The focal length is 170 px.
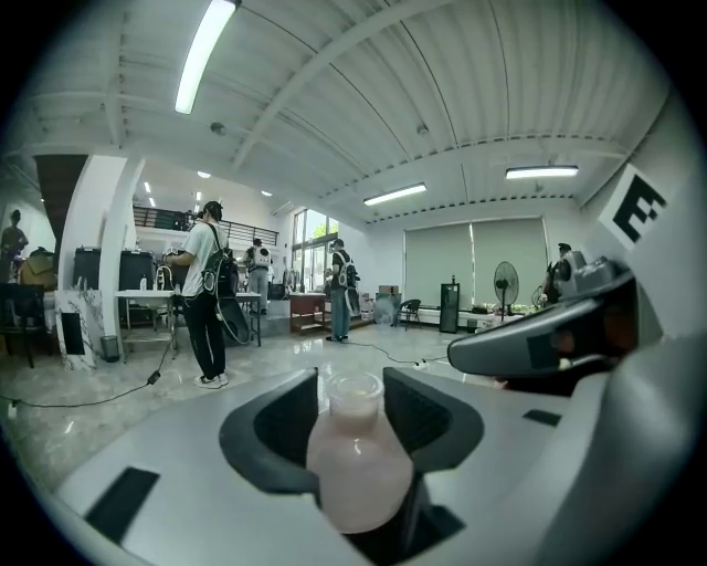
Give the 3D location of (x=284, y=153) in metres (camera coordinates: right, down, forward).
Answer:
(-1.051, -2.006, 2.052)

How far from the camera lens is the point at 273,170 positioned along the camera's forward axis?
2.527m

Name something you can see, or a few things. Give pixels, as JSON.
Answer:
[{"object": "bottle", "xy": [357, 453]}]

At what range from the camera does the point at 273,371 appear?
5.515 feet

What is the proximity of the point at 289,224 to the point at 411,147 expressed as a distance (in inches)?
208.22

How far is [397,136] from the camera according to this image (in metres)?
1.810

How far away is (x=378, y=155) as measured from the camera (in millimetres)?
2231

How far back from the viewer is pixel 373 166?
8.228ft

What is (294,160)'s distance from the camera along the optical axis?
2.325 meters

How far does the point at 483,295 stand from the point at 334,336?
3.687 m

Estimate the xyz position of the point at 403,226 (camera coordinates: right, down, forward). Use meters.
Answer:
(1.457, -1.692, 4.575)

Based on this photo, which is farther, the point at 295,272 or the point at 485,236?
the point at 295,272

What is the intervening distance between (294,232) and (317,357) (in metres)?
5.379

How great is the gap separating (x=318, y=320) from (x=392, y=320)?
6.429 ft

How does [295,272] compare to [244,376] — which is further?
[295,272]

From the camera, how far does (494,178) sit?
2246mm

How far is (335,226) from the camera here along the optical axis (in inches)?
217.17

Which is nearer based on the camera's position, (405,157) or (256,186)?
(405,157)
